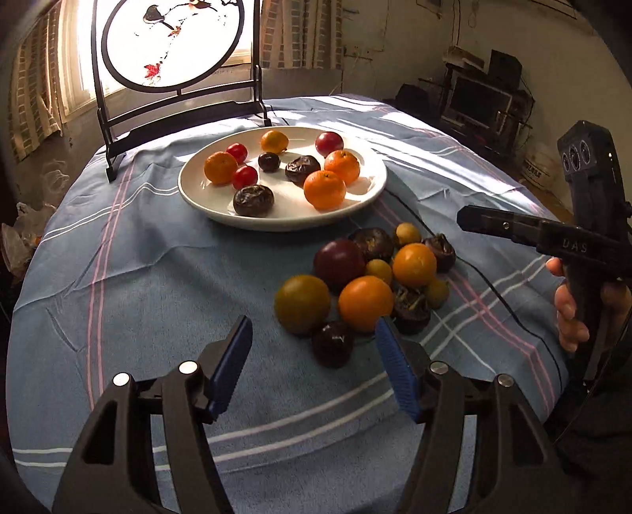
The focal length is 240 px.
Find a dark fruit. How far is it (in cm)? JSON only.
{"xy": [333, 343], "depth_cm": 13.9}
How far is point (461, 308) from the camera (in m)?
0.180
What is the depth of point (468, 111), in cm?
112.6
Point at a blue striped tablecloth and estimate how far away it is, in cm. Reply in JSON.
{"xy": [138, 277], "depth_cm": 18.7}
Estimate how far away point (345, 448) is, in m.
0.110
